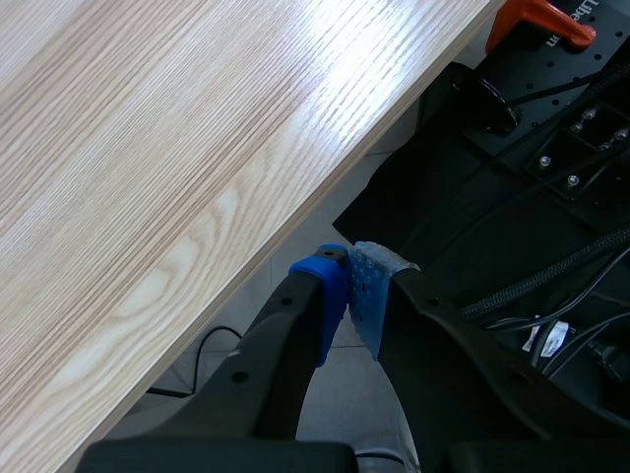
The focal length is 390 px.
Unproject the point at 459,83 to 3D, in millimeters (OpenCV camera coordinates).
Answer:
(141, -162, 387)

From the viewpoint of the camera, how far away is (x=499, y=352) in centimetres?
7.0

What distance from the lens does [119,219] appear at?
0.205 metres

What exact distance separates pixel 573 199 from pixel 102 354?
0.393 m

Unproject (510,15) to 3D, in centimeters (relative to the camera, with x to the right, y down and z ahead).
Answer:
(20.3, -24.3, 40.5)

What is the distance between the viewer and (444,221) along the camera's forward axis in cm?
38.7

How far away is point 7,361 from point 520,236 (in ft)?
1.310

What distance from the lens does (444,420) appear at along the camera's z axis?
7.5cm

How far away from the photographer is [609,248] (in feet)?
1.029

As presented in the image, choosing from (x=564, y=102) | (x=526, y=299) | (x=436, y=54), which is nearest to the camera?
(x=436, y=54)

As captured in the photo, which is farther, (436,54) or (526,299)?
(526,299)

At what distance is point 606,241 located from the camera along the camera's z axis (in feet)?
1.034

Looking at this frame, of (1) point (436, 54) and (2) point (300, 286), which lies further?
(1) point (436, 54)

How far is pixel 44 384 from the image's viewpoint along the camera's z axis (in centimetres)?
19.7

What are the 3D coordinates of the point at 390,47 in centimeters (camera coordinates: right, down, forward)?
(3.5, -9.6, 18.7)

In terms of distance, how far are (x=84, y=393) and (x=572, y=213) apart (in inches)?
15.87

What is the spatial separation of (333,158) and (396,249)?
0.746ft

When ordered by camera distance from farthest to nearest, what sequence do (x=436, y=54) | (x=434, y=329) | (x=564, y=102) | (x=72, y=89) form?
1. (x=564, y=102)
2. (x=72, y=89)
3. (x=436, y=54)
4. (x=434, y=329)

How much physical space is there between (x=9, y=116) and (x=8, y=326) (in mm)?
129

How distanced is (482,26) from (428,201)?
217mm

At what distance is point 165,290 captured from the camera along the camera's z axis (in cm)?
19.1

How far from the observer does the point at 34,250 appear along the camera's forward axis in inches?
8.41
